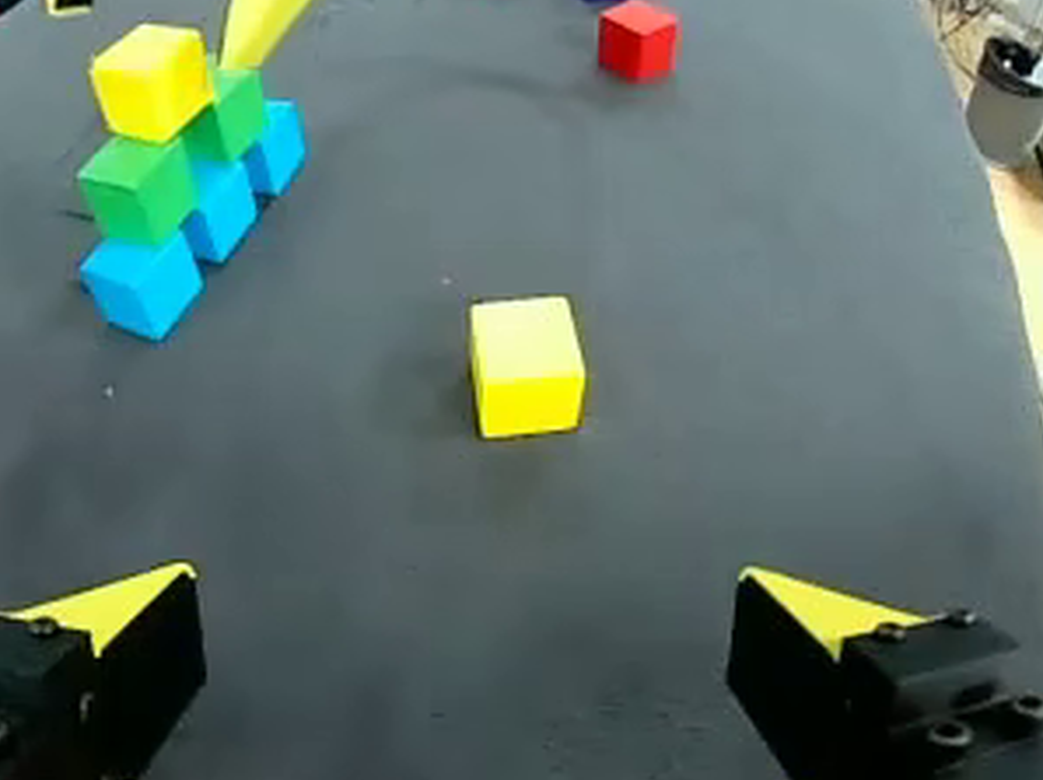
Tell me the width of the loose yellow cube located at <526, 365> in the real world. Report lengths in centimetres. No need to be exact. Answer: 3 centimetres
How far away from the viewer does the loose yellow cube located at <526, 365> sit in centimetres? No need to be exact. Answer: 21 centimetres
